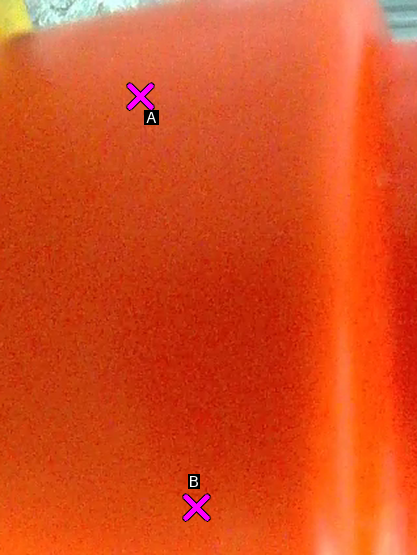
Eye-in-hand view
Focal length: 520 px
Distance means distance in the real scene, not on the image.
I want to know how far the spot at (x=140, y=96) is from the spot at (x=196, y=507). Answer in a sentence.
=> The spot at (x=140, y=96) and the spot at (x=196, y=507) sit about 4 cm from each other.
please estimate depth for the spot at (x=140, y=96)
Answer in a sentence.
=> In camera coordinates, the spot at (x=140, y=96) has a depth of 5 cm.
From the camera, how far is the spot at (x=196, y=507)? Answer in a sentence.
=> In this image, the depth of the spot at (x=196, y=507) is roughly 4 cm.
